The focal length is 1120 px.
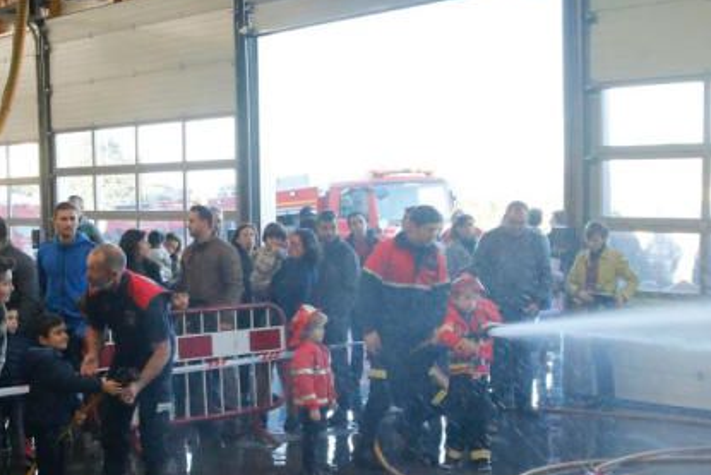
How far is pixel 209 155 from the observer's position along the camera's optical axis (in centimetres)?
1435

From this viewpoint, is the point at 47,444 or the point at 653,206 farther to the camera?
the point at 653,206

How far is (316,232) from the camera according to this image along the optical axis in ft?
33.8

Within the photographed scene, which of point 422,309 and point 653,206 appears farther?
point 653,206

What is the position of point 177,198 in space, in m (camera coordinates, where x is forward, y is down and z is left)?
(14.98, -0.53, 2.41)

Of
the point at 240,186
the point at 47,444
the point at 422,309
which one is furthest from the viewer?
the point at 240,186

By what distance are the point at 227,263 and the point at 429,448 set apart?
2.44m

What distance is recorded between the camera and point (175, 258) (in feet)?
42.2

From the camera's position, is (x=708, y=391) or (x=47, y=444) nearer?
(x=47, y=444)

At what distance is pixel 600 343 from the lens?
1078 cm

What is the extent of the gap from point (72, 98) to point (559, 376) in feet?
28.5

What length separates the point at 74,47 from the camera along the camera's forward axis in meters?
16.2

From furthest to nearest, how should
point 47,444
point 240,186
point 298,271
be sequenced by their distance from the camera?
point 240,186 > point 298,271 > point 47,444

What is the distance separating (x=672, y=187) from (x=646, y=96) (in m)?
0.87

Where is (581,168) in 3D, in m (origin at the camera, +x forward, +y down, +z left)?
(10.98, -0.63, -2.11)

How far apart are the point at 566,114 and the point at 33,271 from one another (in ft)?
17.9

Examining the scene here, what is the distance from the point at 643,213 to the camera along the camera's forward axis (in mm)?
10792

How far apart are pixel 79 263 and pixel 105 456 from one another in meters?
2.21

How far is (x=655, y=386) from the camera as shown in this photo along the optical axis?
10.6 m

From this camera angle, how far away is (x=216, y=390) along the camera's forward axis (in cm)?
968

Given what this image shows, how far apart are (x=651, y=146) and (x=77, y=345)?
18.0 ft

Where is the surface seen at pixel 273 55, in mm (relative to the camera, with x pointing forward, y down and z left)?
(13974, -2232, 1037)

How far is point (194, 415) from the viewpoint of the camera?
30.8ft
